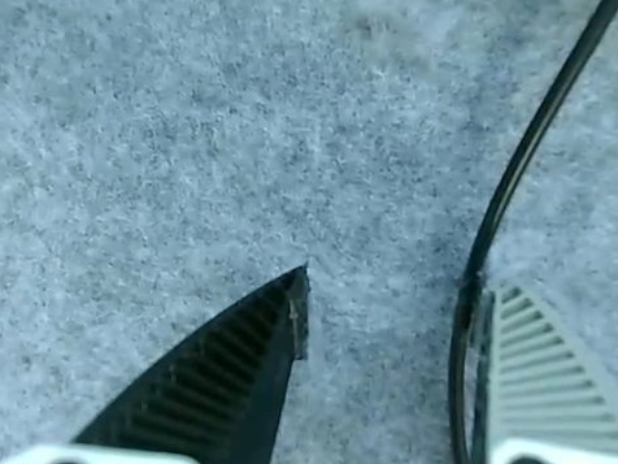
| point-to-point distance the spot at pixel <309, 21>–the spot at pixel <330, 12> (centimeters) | 0.5 |
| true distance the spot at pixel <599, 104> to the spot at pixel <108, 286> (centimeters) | 12.1 |
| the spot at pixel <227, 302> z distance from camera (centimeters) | 14.2 |
